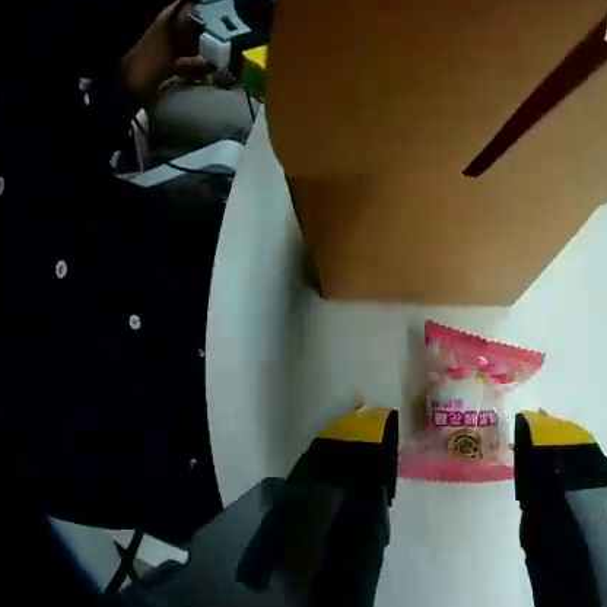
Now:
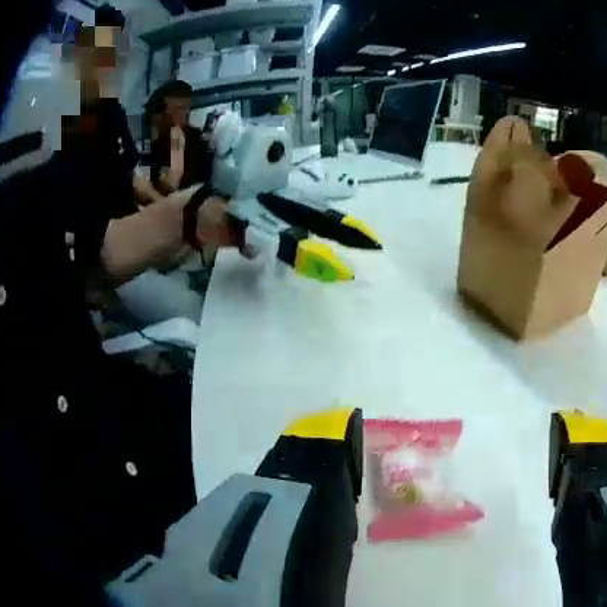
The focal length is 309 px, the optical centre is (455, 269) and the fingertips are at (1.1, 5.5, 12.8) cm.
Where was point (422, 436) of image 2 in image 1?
[493, 364]
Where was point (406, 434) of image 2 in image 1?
[477, 357]
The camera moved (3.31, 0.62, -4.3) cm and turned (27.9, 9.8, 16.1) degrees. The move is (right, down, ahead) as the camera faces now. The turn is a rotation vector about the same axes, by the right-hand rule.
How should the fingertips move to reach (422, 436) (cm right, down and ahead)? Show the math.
Match in image 1: (493, 364)
Lens distortion: too large to triangulate
Depth by eye: about 14.1 cm
Right of the camera: about -1.7 cm
Down from the camera: about 8.6 cm
Offset = (right, down, depth) - fingertips = (-1.7, 8.6, 14.1) - (1.1, 5.5, 12.8) = (-2.8, 3.1, 1.3) cm
If I closed now, would that point be between the fingertips? no
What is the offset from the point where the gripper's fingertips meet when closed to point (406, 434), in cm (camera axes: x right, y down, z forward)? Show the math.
Match in image 1: (477, 357)
Lens distortion: too large to triangulate
Depth by eye: about 14.1 cm
Right of the camera: about -2.5 cm
Down from the camera: about 8.5 cm
Offset = (right, down, depth) - fingertips = (-2.5, 8.5, 14.1) - (1.1, 5.5, 12.8) = (-3.6, 3.0, 1.3) cm
If I closed now, would that point be between the fingertips? no
